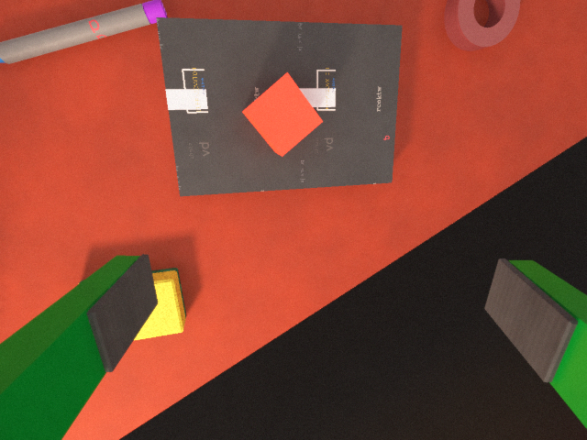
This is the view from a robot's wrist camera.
hand lined up w/ the book at [250, 64] to within 2 in?
Answer: no
hand lined up w/ the block at [282, 115] to within 0.8 in?
Answer: no
Say whether the surface at [474, 195] is left of the gripper.
Answer: no
Going 4.3 in along the direction the fingers point: short of the book at [250, 64] still?
Answer: yes
How far forward along the tool axis does the block at [282, 115] sit relative to the gripper's fingertips?
Answer: approx. 7 in
